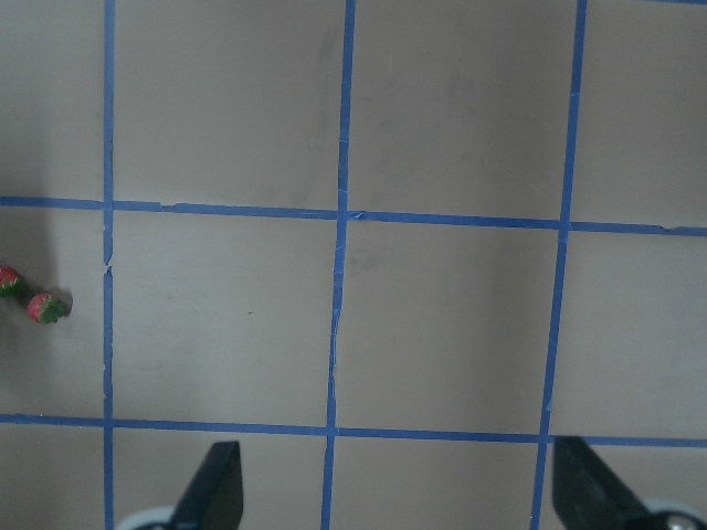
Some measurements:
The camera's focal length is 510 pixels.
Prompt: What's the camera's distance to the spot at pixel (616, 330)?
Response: Measured from the camera, the spot at pixel (616, 330) is 559 mm away.

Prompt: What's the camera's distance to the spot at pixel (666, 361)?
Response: Measured from the camera, the spot at pixel (666, 361) is 563 mm away.

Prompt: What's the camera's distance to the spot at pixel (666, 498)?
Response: Measured from the camera, the spot at pixel (666, 498) is 578 mm away.

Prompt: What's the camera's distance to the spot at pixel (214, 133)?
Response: Measured from the camera, the spot at pixel (214, 133) is 529 mm away.

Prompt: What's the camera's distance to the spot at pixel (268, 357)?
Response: Measured from the camera, the spot at pixel (268, 357) is 555 mm away.

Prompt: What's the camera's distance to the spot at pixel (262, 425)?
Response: Measured from the camera, the spot at pixel (262, 425) is 562 mm away.

